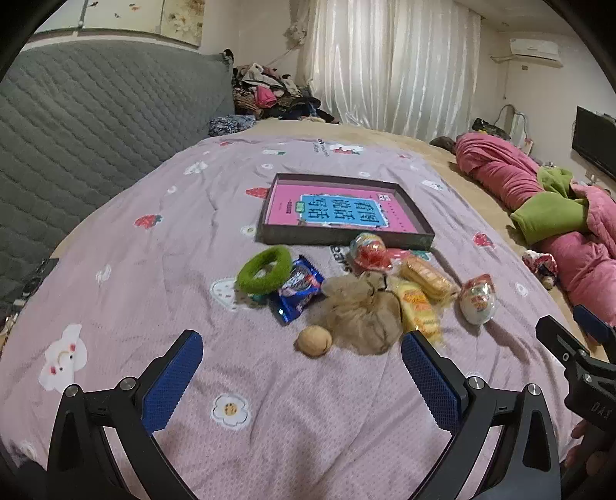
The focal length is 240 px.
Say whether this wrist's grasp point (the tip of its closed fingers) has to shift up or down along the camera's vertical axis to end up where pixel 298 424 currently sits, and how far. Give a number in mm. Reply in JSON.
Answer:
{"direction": "down", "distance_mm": 102}

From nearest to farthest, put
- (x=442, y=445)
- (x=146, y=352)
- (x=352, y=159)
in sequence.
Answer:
1. (x=442, y=445)
2. (x=146, y=352)
3. (x=352, y=159)

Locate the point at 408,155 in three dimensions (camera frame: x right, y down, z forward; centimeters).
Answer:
(46.7, -48.6, 91.3)

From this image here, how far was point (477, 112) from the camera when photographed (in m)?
2.06

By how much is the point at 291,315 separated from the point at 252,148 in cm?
70.6

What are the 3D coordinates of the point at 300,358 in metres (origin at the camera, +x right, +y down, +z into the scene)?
(-0.004, 0.094, 0.222)

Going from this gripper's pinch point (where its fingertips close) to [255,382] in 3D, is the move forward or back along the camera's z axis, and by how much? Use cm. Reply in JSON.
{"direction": "forward", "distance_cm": 6.8}

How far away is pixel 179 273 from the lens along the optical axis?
296mm

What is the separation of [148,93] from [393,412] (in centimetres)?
109.3

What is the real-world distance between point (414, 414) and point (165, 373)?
20.9 centimetres

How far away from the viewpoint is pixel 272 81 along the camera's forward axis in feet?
5.15

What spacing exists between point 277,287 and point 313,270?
0.06m

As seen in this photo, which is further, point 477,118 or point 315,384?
point 477,118

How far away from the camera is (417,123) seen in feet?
7.50

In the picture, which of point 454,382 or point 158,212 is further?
point 158,212

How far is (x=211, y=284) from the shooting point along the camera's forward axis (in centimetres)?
28.7

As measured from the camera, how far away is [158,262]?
30.8cm

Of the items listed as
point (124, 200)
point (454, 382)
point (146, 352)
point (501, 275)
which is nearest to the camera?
point (454, 382)

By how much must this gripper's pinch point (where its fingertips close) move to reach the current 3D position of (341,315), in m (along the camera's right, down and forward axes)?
(0.038, 0.019, 0.108)

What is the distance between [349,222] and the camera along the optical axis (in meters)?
0.44

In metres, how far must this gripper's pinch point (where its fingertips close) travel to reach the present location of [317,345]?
0.10

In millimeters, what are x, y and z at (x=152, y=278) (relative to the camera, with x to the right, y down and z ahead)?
(-212, 21, 283)

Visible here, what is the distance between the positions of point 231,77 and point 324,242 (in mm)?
1739

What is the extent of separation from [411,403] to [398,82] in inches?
117.59

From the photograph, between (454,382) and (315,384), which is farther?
(315,384)

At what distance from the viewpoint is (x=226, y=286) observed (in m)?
0.29

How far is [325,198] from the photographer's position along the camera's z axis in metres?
0.51
